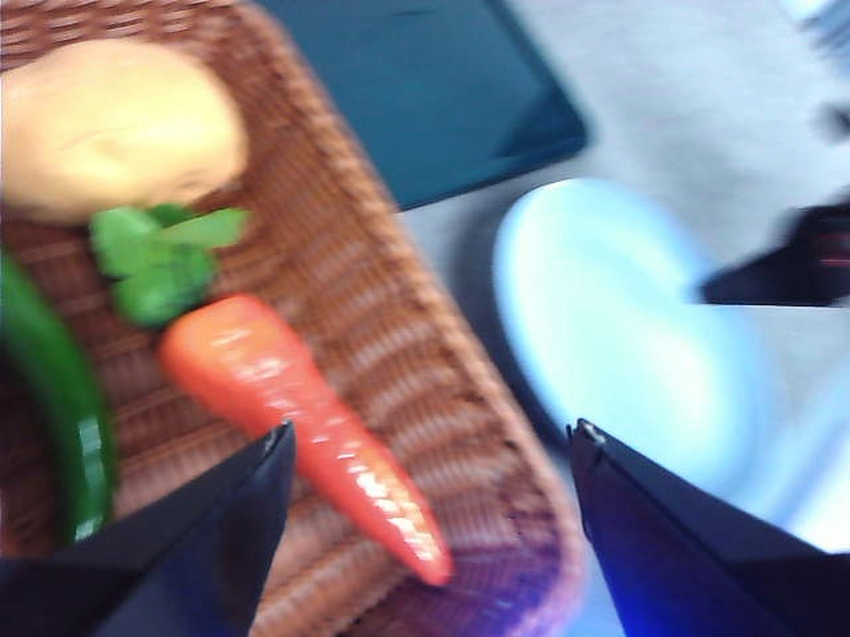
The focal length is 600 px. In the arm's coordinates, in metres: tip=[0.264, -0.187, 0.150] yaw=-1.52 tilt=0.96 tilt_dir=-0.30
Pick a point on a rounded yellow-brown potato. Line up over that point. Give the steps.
Rounded yellow-brown potato: at (118, 126)
Where the gripper would land: (285, 542)
Gap right in the picture ≈ -0.089 m
Gap up in the picture ≈ 0.118 m
Picture right, in the arm's axes = (cos(yaw), sin(yaw)) = (cos(-1.52), sin(-1.52)) = (0.051, -0.999)
Picture up, in the arm's axes = (-sin(yaw), cos(yaw)) = (0.999, 0.051)
Move = gap right * picture right + gap up * picture up = -0.089 * (0.051, -0.999) + 0.118 * (0.999, 0.051) = (0.113, 0.095) m
Target = tip + move = (0.264, -0.187) + (0.113, 0.095) = (0.377, -0.092) m
Length of the move = sqrt(0.113^2 + 0.095^2) = 0.148 m
Already lined up (within 0.02 m)? 0.148 >= 0.02, so no
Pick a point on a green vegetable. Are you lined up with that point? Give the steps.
Green vegetable: at (53, 397)
Where the gripper would land: (285, 542)
Gap right in the picture ≈ -0.087 m
Gap up in the picture ≈ 0.033 m
Picture right, in the arm's axes = (cos(yaw), sin(yaw)) = (cos(-1.52), sin(-1.52)) = (0.051, -0.999)
Picture up, in the arm's axes = (-sin(yaw), cos(yaw)) = (0.999, 0.051)
Move = gap right * picture right + gap up * picture up = -0.087 * (0.051, -0.999) + 0.033 * (0.999, 0.051) = (0.029, 0.089) m
Target = tip + move = (0.264, -0.187) + (0.029, 0.089) = (0.293, -0.098) m
Length of the move = sqrt(0.029^2 + 0.089^2) = 0.094 m
Lined up (within 0.02 m)? 0.094 >= 0.02, so no
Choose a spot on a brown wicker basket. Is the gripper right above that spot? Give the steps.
Brown wicker basket: at (400, 304)
Where the gripper would land: (285, 542)
Gap right in the picture ≈ 0.023 m
Gap up in the picture ≈ 0.085 m
Picture right, in the arm's axes = (cos(yaw), sin(yaw)) = (cos(-1.52), sin(-1.52)) = (0.051, -0.999)
Picture up, in the arm's axes = (-sin(yaw), cos(yaw)) = (0.999, 0.051)
Move = gap right * picture right + gap up * picture up = 0.023 * (0.051, -0.999) + 0.085 * (0.999, 0.051) = (0.086, -0.019) m
Target = tip + move = (0.264, -0.187) + (0.086, -0.019) = (0.350, -0.206) m
Length of the move = sqrt(0.086^2 + (-0.019)^2) = 0.088 m
Lined up (within 0.02 m)? 0.088 >= 0.02, so no
